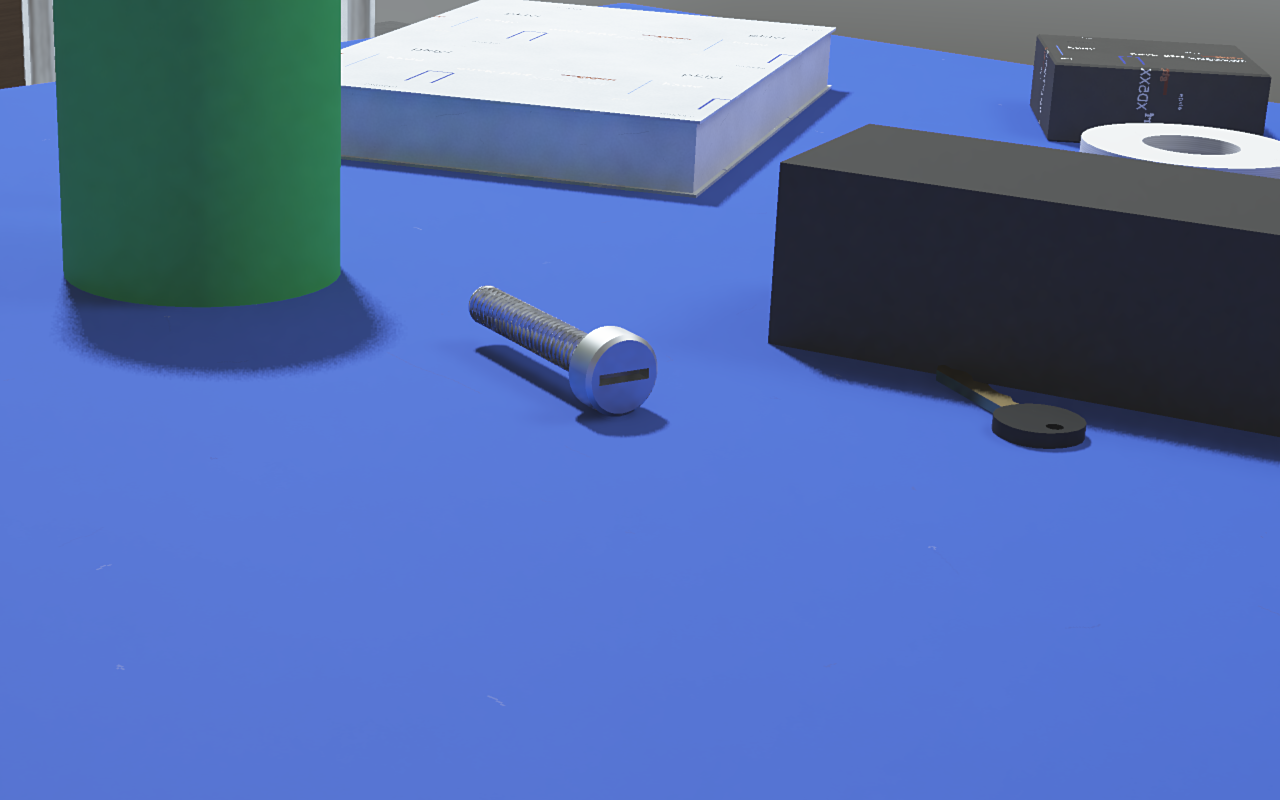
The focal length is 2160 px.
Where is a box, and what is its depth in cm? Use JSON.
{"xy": [1144, 85], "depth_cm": 79.5}
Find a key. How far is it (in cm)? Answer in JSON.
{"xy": [1018, 417], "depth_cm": 48.1}
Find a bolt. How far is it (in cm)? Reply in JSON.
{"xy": [591, 360], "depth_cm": 47.2}
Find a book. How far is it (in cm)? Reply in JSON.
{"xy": [578, 93], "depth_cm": 71.7}
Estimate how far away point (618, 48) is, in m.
0.809
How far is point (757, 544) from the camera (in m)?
0.413
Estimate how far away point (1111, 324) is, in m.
0.499
